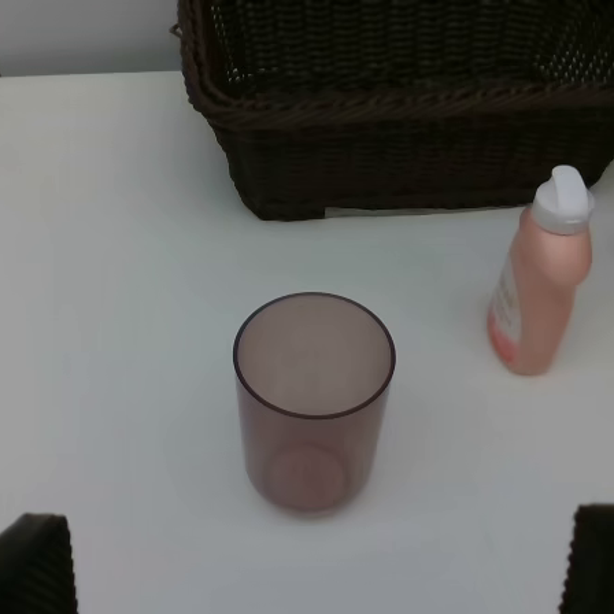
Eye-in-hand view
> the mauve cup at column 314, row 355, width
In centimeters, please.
~6.2 cm.
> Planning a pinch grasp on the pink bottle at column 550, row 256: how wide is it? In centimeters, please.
~4.0 cm.
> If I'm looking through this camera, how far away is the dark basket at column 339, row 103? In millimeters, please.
~468 mm.
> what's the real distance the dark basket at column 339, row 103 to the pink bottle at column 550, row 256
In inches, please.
~5.8 in.
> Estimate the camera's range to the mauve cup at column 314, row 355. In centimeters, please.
~40.0 cm.
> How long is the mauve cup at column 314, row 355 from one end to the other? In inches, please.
~4.1 in.
